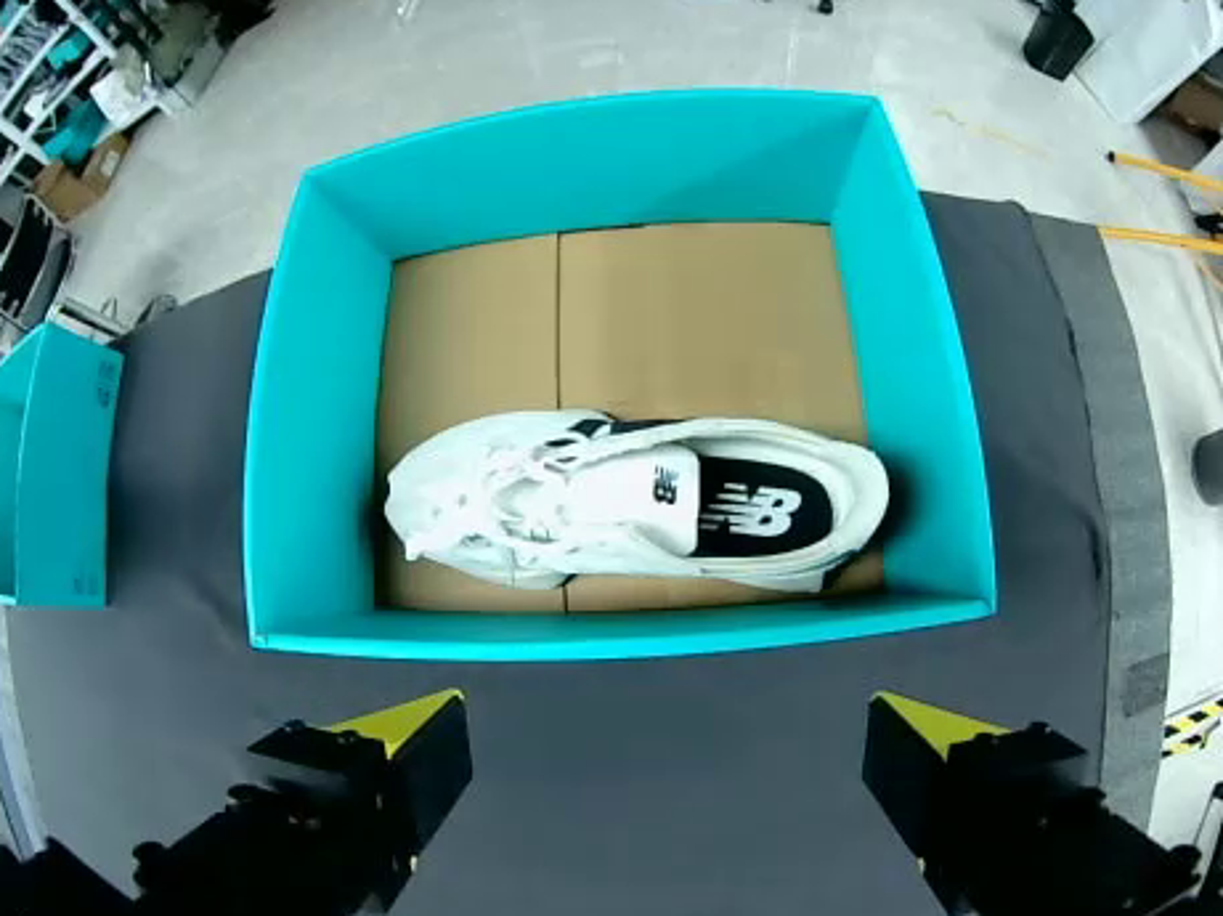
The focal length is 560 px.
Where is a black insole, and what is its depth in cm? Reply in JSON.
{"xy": [762, 508], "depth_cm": 31.3}
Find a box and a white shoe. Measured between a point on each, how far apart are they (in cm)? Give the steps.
Box: at (677, 157), depth: about 31.1 cm
White shoe: at (513, 497), depth: about 28.2 cm
Gap across the image: about 23.5 cm
Depth gap = 31.1 - 28.2 = 2.9 cm
Total distance = sqrt(gap across the image^2 + depth gap^2) = sqrt(23.5^2 + 2.9^2) = 23.7 cm
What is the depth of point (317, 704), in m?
0.355
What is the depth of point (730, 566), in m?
0.270
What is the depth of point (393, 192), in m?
0.301
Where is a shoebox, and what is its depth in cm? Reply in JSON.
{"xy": [696, 250], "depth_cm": 38.3}
